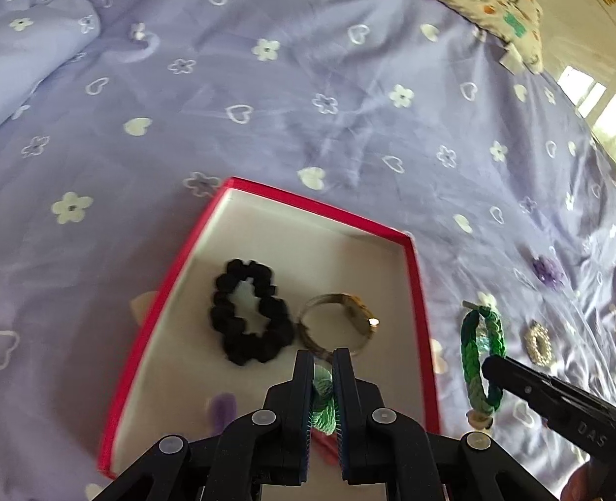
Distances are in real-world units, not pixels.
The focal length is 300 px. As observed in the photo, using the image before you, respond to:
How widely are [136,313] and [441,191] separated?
0.466 m

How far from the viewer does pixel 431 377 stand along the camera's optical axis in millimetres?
211

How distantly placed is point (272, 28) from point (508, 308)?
1.836ft

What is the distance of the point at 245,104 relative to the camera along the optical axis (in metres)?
0.409

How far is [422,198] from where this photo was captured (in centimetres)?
43.4

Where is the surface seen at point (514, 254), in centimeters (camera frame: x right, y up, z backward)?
(37.7, 0.2, -46.4)

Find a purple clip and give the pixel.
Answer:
(221,409)

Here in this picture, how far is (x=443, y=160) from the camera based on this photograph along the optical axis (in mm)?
513

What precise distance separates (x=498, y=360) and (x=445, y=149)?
45.6 cm

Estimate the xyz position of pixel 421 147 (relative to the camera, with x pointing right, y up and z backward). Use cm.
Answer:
(20.1, 19.0, -50.1)

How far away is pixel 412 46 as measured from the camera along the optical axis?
0.427m

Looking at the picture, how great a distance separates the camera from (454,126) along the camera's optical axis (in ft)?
1.658

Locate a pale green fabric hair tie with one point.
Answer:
[324, 398]

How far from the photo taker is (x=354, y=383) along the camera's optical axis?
3.47 inches

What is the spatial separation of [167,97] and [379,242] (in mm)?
361

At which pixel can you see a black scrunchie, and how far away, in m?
[250, 320], 0.227 m

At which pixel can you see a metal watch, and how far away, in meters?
(340, 328), 0.253 meters

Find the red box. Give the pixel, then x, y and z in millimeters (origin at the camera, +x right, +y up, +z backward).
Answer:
(418, 288), at (108, -36, -282)

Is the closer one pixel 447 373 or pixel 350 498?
pixel 350 498

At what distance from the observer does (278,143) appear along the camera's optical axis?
1.321ft
